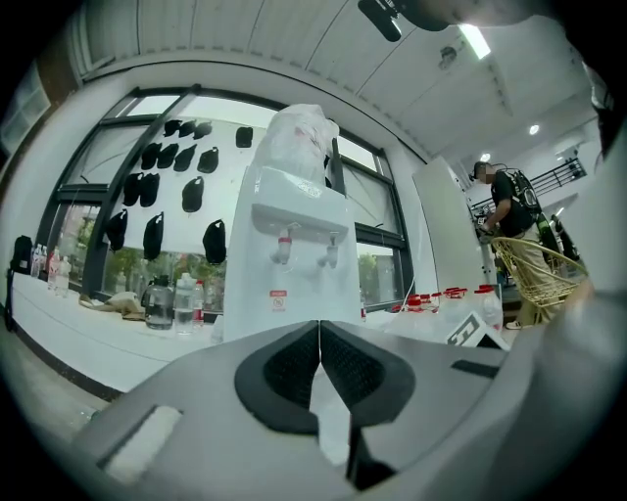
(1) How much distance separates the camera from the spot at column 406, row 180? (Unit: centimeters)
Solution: I'd say 157.2 cm.
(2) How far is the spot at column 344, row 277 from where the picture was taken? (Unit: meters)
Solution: Depth: 0.362 m.
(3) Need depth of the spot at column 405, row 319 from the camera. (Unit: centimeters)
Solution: The camera is 59.4 cm from the spot at column 405, row 319.
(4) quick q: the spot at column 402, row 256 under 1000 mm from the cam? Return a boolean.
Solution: False
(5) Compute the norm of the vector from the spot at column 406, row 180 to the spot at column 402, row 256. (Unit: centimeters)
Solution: Somewhere around 95.0 cm.
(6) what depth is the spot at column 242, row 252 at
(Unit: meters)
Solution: I'd say 0.235 m.
